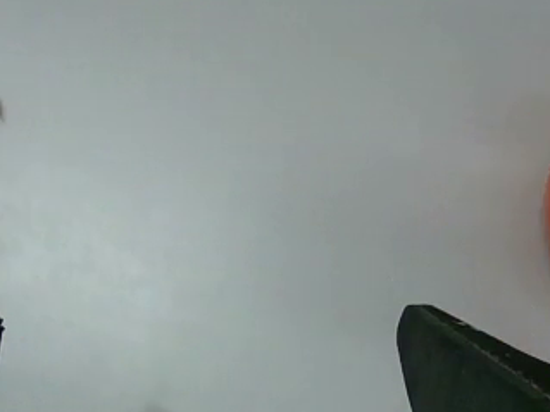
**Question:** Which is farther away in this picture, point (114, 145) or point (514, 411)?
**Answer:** point (114, 145)

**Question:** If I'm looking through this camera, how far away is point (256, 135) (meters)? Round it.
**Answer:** 0.43

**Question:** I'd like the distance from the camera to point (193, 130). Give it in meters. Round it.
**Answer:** 0.43

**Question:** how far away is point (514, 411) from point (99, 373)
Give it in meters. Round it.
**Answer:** 0.31

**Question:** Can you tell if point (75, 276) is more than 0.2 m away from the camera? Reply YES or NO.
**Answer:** YES.

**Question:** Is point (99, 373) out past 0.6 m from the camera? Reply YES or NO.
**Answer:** NO.

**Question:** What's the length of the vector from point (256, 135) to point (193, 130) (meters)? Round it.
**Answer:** 0.04

